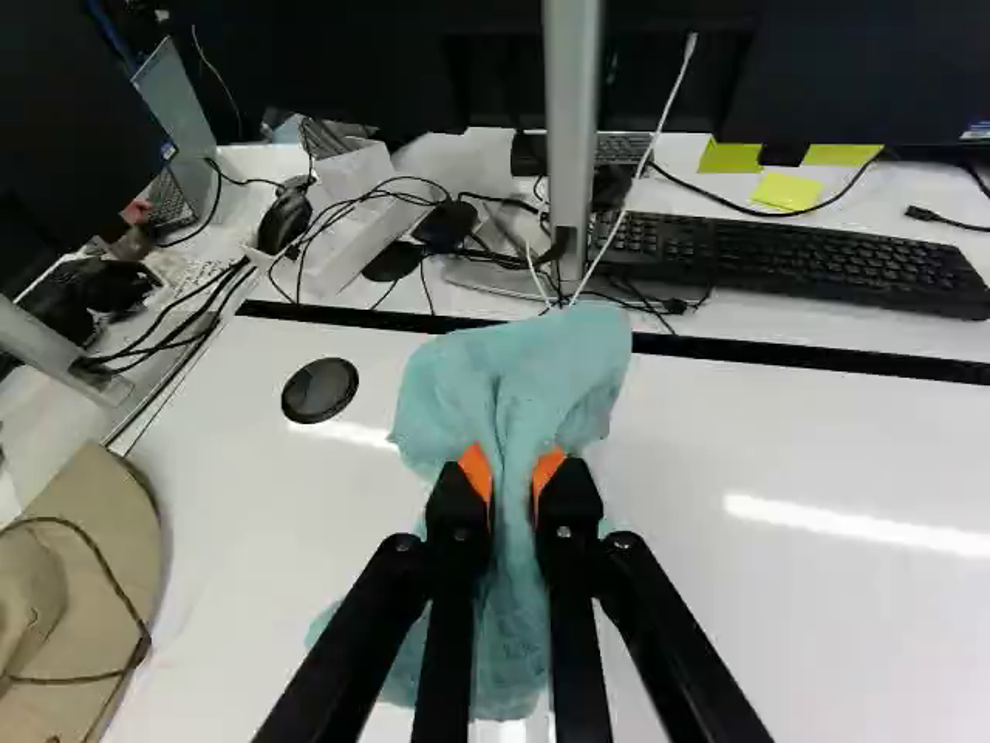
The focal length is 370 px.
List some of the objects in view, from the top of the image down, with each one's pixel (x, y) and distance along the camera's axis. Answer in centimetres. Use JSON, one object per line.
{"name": "black keyboard", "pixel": [529, 152], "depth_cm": 58.5}
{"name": "yellow sticky note", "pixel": [834, 155], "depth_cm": 40.9}
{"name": "yellow sticky note", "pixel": [716, 158], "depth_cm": 41.9}
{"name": "yellow sticky note", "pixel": [780, 191], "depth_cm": 53.4}
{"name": "laptop", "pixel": [178, 197], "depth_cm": 76.6}
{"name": "black computer mouse", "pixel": [290, 215], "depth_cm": 51.1}
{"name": "black keyboard", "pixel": [891, 273], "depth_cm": 39.9}
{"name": "black round desk grommet", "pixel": [319, 390], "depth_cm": 42.2}

